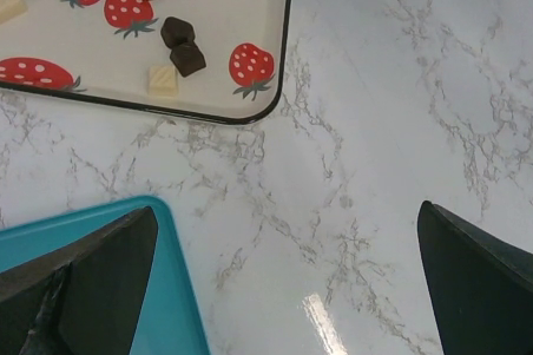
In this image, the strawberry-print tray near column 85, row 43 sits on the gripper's left.
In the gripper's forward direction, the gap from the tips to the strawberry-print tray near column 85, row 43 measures 0.28 meters.
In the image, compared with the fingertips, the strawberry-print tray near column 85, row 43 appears higher.
